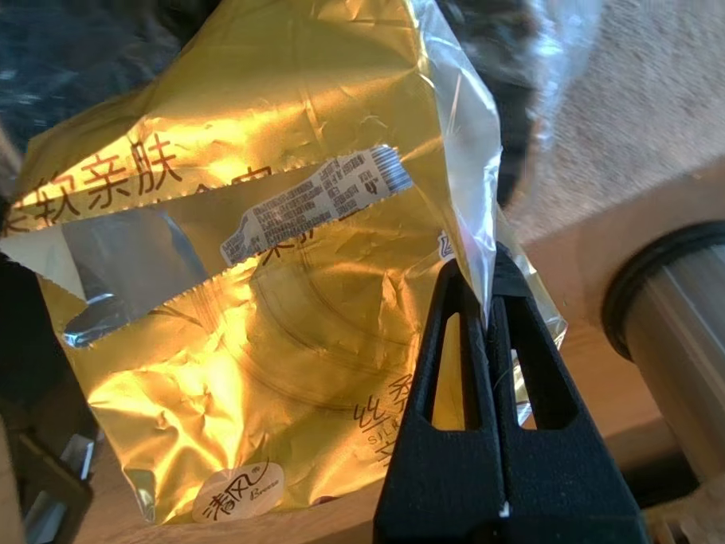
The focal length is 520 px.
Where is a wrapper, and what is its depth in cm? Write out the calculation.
Position in the image: (249, 208)
Edge pixels: (71, 366), (498, 132)
Size in the image = sqrt((498 - 71)**2 + (366 - 132)**2) = 487 px
Physical size ~ 12.1 cm
Depth = focal length * physical size / size in the image = 520 * 12.1 / 487 = 12.9 cm
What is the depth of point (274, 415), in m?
0.14
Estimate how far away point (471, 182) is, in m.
0.11
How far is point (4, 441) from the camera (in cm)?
38.0
